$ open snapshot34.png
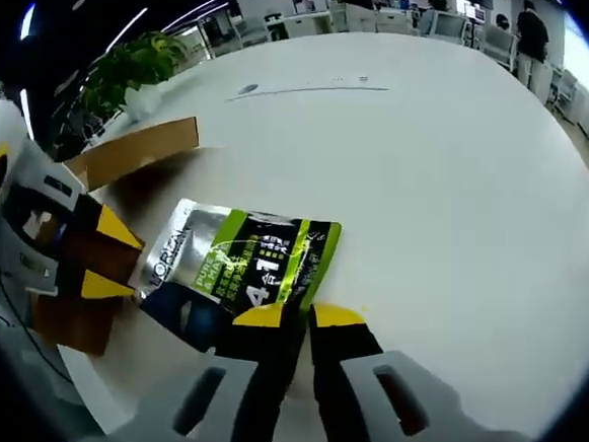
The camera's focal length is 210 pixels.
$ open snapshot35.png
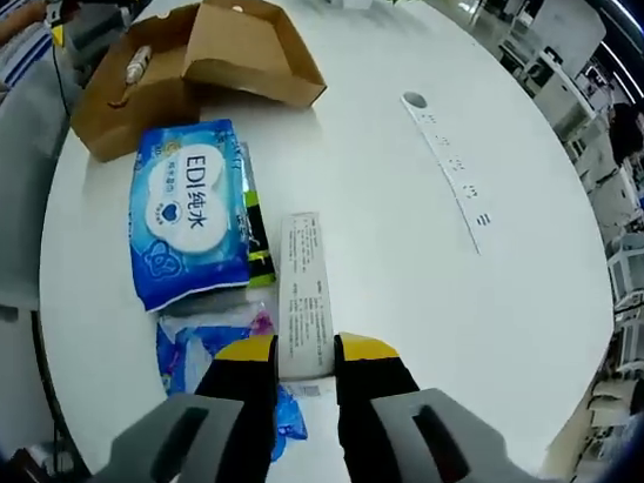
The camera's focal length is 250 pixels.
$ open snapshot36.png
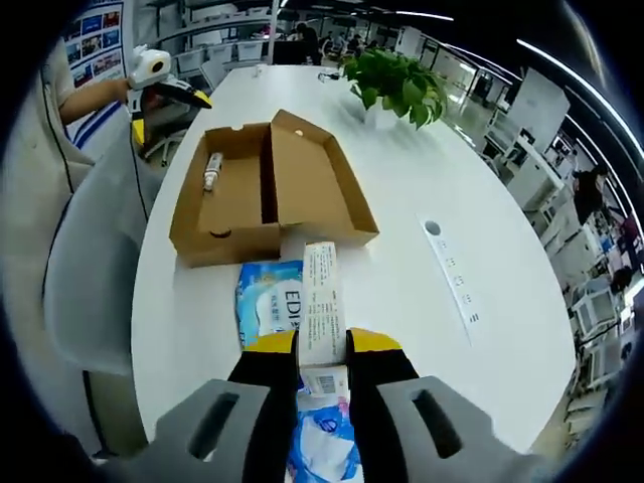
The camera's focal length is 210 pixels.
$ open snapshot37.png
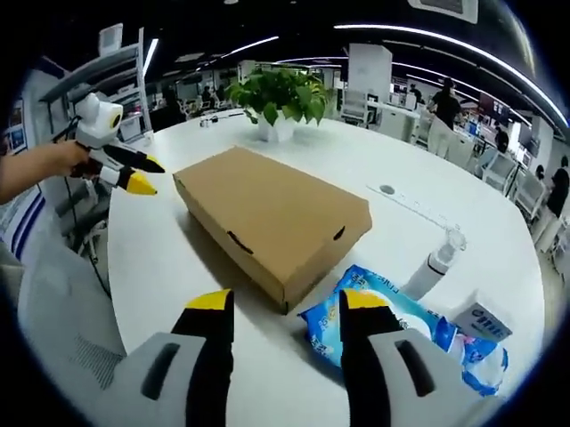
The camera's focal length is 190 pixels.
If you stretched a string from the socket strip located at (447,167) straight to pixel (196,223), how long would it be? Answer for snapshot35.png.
Best guess: 300 millimeters.
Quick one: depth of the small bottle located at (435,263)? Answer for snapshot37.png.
144 millimeters from the camera.
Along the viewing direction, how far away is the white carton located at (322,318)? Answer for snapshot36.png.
I'd say 120 millimeters.
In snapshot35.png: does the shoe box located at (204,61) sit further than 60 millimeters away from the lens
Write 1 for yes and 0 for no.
1
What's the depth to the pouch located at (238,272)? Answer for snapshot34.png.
Maybe 148 millimeters.
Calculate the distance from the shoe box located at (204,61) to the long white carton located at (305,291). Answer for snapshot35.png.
Roughly 207 millimeters in a straight line.
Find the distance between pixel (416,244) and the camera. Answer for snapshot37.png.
That's 276 millimeters.
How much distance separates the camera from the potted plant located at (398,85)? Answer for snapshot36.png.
It's 473 millimeters away.
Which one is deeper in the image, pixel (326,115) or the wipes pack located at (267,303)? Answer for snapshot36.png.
Pixel (326,115) lies farther out.
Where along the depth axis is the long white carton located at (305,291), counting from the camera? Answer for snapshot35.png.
Approximately 136 millimeters.
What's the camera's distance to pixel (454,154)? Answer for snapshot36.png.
Approximately 663 millimeters.
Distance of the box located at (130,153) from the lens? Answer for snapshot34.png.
It's roughly 150 millimeters from the lens.
